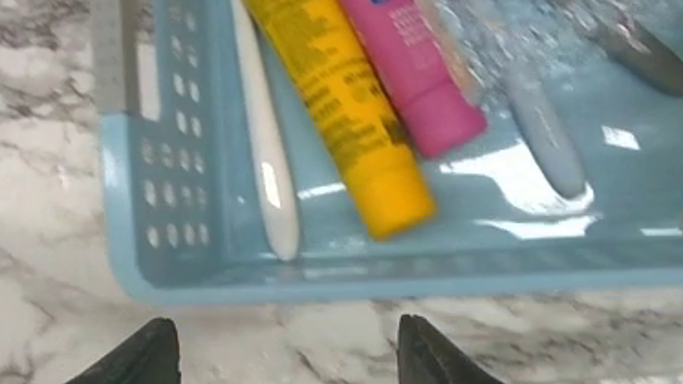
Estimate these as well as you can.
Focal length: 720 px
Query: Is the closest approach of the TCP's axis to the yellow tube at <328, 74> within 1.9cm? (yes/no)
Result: No
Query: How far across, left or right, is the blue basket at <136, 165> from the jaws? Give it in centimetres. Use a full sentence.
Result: Taken left-right from the claw, the blue basket at <136, 165> is located 5.4cm left.
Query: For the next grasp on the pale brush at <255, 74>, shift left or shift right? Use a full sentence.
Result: Measured against the claw, the pale brush at <255, 74> lies left.
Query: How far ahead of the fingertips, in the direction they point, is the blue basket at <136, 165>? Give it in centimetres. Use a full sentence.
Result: The along-axis distance from the fingertips to the blue basket at <136, 165> works out to 9.7cm.
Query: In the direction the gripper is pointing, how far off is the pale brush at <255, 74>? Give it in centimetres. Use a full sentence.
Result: The forward offset of the pale brush at <255, 74> from the gripper's fingertips along the tool axis is 17.2cm.
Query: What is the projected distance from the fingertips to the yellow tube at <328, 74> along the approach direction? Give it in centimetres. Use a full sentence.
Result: Ignoring sideways offset, the yellow tube at <328, 74> is ahead of the fingertips along the gripper's axis by 15.2cm.
